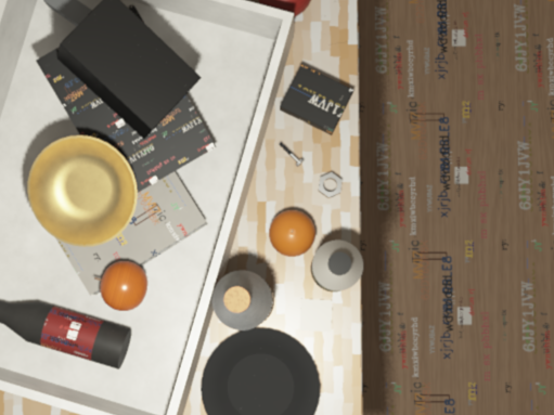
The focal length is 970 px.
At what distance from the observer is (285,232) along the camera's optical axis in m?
1.364

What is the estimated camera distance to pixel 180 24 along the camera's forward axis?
4.775 feet

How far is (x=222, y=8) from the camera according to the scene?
1.362 m

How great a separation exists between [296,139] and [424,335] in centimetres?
96.9

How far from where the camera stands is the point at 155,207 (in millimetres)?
1393

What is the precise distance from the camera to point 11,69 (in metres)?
1.435

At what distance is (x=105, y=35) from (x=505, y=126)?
1.284 metres

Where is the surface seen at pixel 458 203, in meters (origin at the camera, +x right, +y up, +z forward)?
(0.423, 0.010, 2.295)

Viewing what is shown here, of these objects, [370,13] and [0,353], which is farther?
[370,13]

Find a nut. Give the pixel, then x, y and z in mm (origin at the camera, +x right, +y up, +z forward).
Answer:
(335, 179), at (85, 41, 1414)

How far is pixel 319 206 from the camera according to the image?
1.428m

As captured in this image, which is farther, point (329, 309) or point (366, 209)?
point (366, 209)

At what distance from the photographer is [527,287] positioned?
2.273 m

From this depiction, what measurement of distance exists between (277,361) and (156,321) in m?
0.184

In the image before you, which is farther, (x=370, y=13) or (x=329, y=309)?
(x=370, y=13)

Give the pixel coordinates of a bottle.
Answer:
(336, 266)

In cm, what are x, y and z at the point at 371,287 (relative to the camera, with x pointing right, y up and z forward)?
(22.0, -18.7, 227.8)

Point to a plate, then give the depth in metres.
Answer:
(260, 388), 1.398 metres

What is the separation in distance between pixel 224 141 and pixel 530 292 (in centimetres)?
110.6

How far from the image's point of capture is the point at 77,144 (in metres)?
1.328
